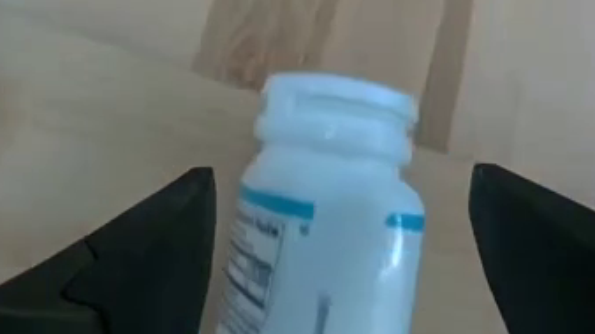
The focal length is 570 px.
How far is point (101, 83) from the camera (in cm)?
16.0
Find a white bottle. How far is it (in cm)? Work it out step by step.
Location: (326, 234)
Opposite edges: (232, 233), (417, 265)
Apparent size = √((417 − 232)² + (265 − 233)²) = 188 px
True size ≈ 4.1 cm
Depth = focal length × true size ÷ apparent size = 570 × 4.1 ÷ 188 = 12.4 cm
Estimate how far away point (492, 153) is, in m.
0.236
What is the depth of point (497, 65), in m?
0.240
